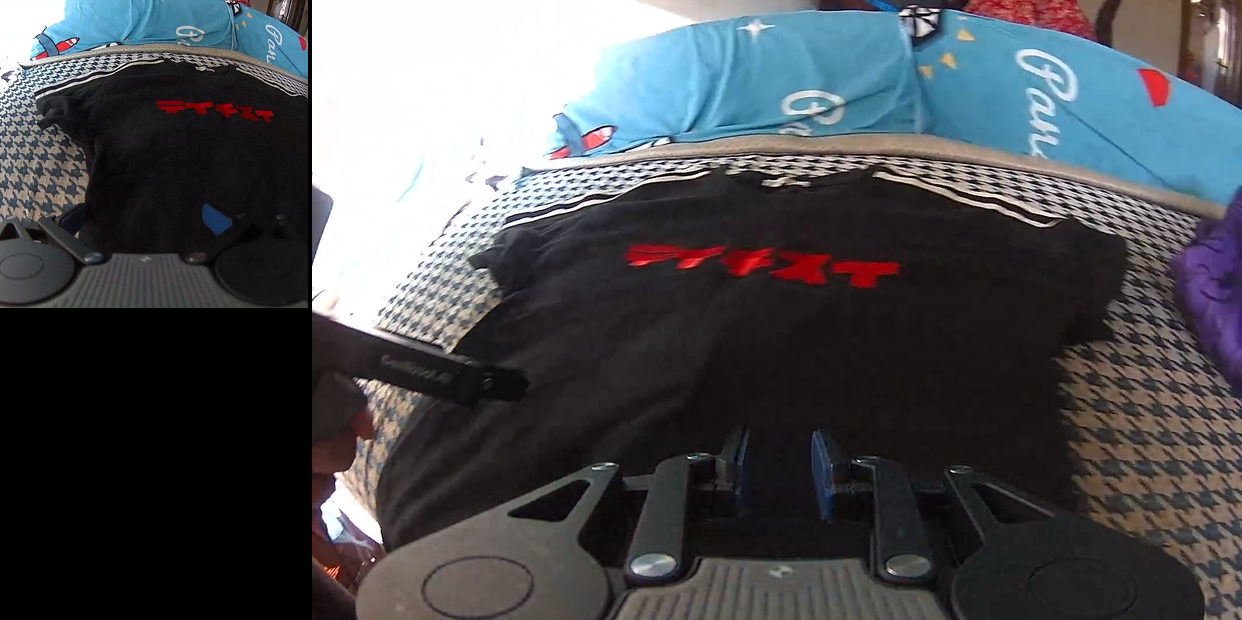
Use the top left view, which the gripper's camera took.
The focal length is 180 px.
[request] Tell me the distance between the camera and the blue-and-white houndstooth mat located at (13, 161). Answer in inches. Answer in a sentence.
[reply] From where the picture was taken, the blue-and-white houndstooth mat located at (13, 161) is about 6.9 in away.
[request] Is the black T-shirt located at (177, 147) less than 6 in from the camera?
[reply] No
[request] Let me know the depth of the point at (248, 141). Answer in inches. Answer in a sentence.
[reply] The point at (248, 141) is at a depth of 8.8 in.
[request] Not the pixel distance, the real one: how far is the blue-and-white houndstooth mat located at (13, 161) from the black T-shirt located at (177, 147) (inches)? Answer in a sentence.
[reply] The blue-and-white houndstooth mat located at (13, 161) and the black T-shirt located at (177, 147) are 8.3 in apart.
